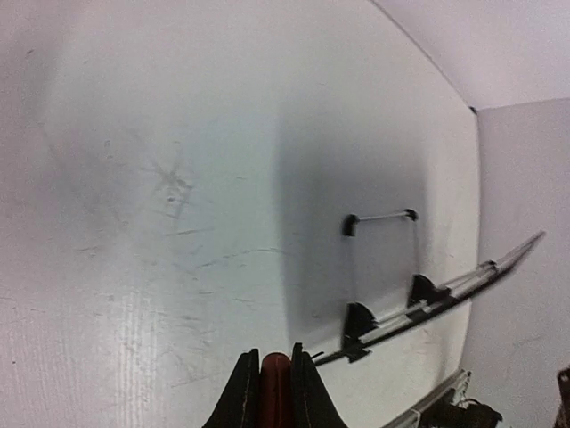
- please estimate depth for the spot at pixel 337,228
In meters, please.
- about 0.327 m
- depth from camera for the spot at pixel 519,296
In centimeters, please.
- about 57.7 cm
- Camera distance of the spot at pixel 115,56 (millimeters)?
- about 187 mm
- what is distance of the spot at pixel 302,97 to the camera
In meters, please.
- about 0.300 m
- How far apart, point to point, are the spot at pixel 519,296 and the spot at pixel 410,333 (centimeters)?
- about 41.8 cm
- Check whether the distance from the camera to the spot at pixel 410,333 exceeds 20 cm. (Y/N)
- Y
